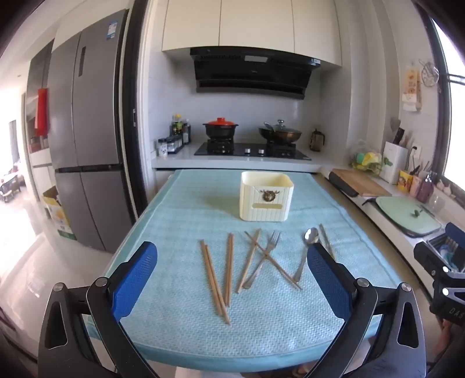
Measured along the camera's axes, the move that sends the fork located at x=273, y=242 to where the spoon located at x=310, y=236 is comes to 11.1 cm to the right, 1.0 cm up and 0.5 cm back.
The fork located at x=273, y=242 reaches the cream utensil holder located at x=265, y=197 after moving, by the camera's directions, 1.6 cm to the left, 12.2 cm up and 5.0 cm forward.
